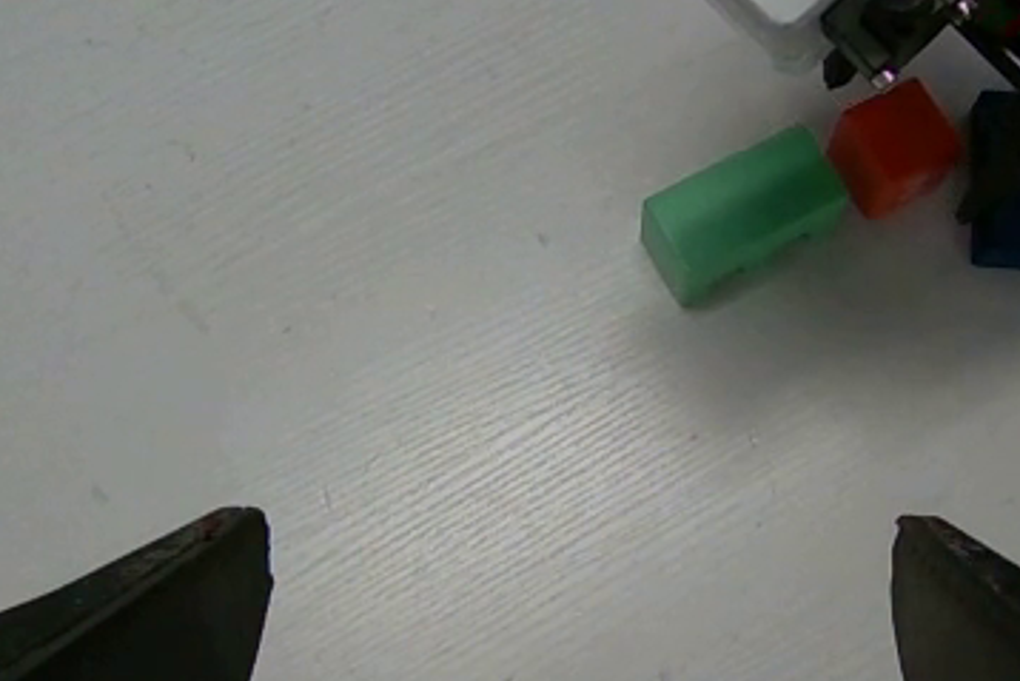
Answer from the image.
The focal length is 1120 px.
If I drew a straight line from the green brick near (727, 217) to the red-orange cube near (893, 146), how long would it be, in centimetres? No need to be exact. 6 centimetres.
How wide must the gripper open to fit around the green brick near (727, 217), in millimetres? 34 millimetres.
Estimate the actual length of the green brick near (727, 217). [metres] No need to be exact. 0.06 metres.
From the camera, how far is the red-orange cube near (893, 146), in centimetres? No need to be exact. 36 centimetres.
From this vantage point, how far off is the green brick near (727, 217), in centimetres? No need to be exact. 35 centimetres.
